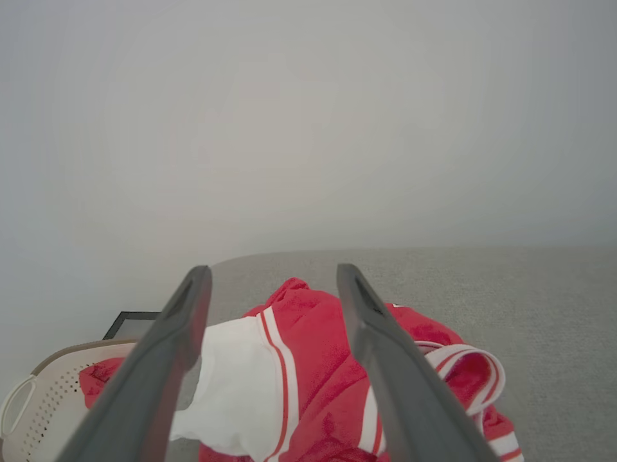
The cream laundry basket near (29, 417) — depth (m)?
0.51
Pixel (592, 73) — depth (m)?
0.46
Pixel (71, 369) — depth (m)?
0.58
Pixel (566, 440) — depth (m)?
0.23
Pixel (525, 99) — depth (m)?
0.48
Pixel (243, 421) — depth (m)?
0.22
